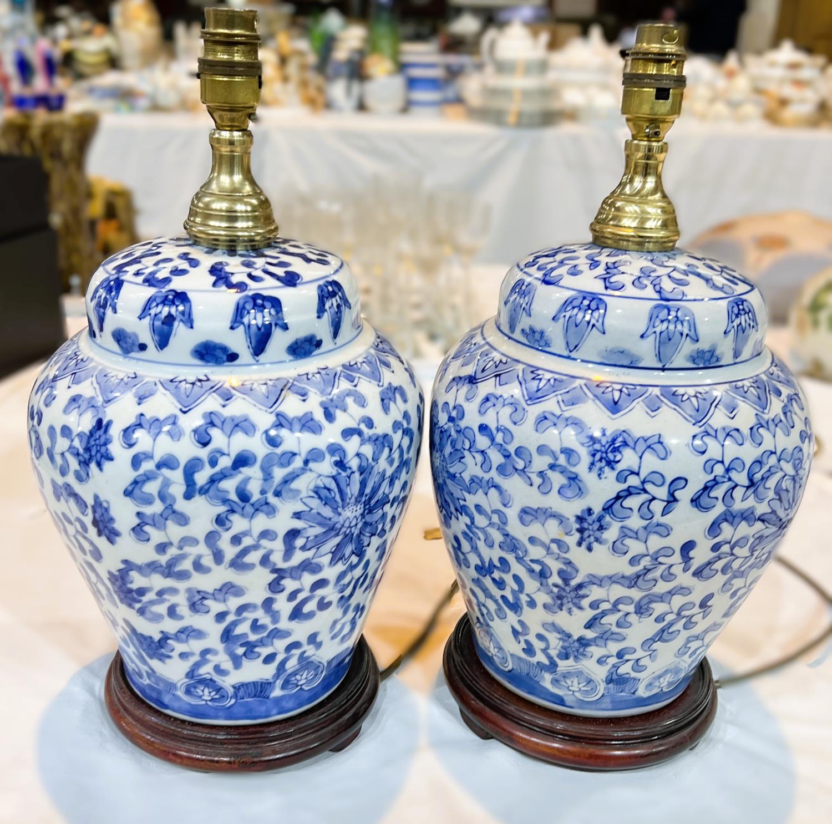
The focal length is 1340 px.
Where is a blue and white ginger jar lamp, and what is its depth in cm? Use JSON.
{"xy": [615, 443], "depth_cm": 73.2}
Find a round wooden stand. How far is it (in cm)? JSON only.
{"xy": [246, 737], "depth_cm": 81.5}
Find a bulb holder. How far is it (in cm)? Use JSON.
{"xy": [231, 136], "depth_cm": 75.8}
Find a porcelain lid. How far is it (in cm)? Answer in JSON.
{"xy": [221, 304], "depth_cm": 72.6}
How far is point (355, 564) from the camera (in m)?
0.781
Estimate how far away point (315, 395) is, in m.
0.736
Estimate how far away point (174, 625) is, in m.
0.768
